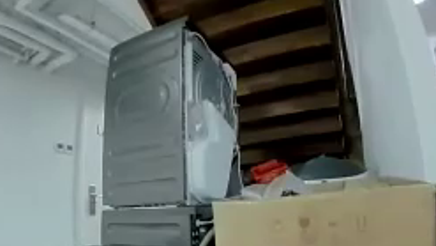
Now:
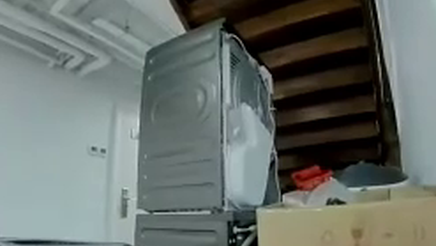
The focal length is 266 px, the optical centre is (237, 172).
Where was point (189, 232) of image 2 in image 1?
[154, 226]
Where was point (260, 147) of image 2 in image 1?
[222, 143]
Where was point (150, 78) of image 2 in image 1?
[115, 75]
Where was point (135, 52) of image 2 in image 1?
[100, 47]
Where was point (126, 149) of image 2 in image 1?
[92, 146]
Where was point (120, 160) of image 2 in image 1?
[87, 156]
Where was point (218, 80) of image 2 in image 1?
[180, 77]
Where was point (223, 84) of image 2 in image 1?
[185, 81]
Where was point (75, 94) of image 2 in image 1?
[40, 90]
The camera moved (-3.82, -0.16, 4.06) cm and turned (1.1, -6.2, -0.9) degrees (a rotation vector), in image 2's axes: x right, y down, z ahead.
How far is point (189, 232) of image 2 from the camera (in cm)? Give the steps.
Match in image 1: (154, 226)
Lens distortion: small
Corrected for the turn = (154, 226) rotated by (-1.1, 6.2, 0.9) degrees = (184, 229)
Shift in x = 184 - 189 = -5 px, too small to triangulate
Estimated depth ≈ 104.6 cm
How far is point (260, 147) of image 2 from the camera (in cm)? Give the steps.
Match in image 1: (222, 143)
Lens distortion: small
Corrected for the turn = (222, 143) rotated by (-1.1, 6.2, 0.9) degrees = (251, 148)
Shift in x = 251 - 260 = -9 px, too small to triangulate
Estimated depth ≈ 118.7 cm
